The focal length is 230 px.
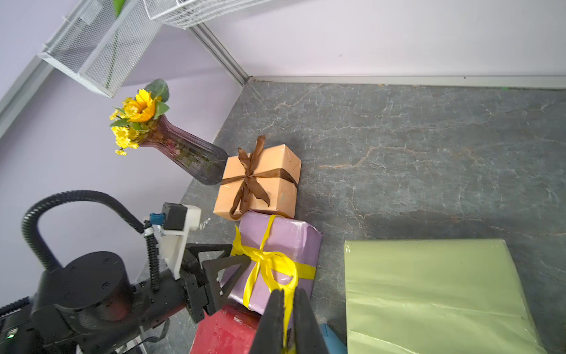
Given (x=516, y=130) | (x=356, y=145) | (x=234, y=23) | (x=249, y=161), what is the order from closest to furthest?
(x=516, y=130), (x=356, y=145), (x=249, y=161), (x=234, y=23)

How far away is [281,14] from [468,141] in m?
0.399

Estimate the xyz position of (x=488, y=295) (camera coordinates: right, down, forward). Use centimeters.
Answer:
(20.1, 10.8, 21.9)

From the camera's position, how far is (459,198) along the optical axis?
31.7cm

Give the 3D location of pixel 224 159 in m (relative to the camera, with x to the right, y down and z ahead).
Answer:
(-0.155, -0.044, 0.607)

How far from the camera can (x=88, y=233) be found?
1.953 feet

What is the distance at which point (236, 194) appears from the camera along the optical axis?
0.450 metres

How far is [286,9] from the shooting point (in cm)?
43.9

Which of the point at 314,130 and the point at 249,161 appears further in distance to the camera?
the point at 314,130

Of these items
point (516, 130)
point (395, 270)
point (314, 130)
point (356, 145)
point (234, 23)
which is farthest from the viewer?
point (234, 23)

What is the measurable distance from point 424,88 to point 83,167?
76.8 cm

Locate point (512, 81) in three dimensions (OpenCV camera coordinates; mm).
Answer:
(342, -132, 331)

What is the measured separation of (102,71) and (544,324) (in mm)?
708

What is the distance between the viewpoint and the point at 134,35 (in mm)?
425

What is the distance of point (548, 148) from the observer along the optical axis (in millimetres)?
286

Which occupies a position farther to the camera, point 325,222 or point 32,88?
point 32,88

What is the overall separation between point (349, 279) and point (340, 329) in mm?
93

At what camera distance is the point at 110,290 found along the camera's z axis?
21.7cm

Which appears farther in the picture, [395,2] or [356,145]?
[356,145]

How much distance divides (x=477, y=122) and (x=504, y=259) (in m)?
0.209

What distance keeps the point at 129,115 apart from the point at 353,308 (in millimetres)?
482

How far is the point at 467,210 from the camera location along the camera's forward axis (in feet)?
1.007

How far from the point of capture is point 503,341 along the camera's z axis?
20.2 cm
